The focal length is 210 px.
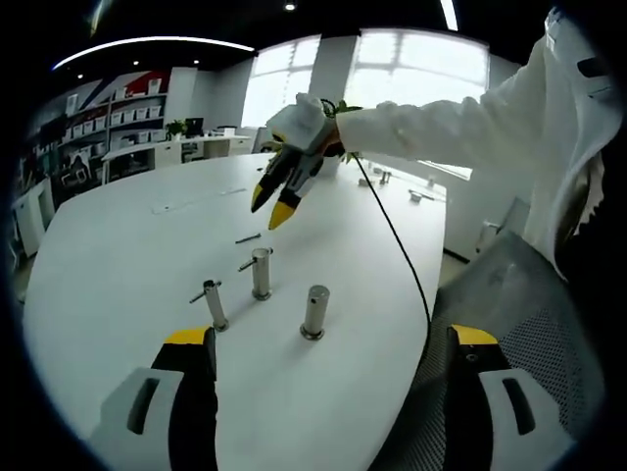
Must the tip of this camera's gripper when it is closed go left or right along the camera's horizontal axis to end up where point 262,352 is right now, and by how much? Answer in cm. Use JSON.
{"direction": "left", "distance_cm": 7.1}

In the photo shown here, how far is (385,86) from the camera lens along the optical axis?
6.576 ft

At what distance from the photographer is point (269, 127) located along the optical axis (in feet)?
0.838

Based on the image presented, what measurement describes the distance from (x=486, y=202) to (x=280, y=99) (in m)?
3.455

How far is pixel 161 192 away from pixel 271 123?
19.44 inches

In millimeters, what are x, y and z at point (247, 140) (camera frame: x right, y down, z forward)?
(-1298, -1601, 2926)

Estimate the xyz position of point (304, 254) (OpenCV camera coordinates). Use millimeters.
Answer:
(-39, 26, 354)

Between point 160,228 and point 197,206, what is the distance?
12.9cm

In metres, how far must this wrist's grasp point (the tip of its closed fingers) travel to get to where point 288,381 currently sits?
0.099

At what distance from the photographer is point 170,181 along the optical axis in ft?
1.917

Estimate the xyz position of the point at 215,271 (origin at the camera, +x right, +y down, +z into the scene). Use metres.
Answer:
(-0.165, 0.047, 0.272)

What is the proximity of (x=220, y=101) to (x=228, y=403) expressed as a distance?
562.9 cm

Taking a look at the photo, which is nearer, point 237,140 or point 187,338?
point 187,338

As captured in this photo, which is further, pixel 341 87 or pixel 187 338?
pixel 341 87

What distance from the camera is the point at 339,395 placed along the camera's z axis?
15.6 cm

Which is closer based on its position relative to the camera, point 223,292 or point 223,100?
point 223,292

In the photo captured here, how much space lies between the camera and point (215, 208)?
45.0 centimetres

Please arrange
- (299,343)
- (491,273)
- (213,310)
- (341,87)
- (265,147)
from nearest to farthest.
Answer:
1. (213,310)
2. (299,343)
3. (491,273)
4. (265,147)
5. (341,87)

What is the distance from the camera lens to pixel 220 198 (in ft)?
1.660

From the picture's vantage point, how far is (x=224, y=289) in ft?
0.810

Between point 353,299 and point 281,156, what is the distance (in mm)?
254

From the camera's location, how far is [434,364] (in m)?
0.207

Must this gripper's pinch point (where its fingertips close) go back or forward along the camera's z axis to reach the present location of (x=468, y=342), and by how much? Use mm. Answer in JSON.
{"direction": "back", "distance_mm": 40}

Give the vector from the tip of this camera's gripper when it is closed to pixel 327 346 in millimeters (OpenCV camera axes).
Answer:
(-3, 60, 91)

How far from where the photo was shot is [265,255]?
225mm

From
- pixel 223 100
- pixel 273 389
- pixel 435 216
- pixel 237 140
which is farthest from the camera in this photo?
pixel 223 100

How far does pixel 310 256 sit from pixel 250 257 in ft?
0.331
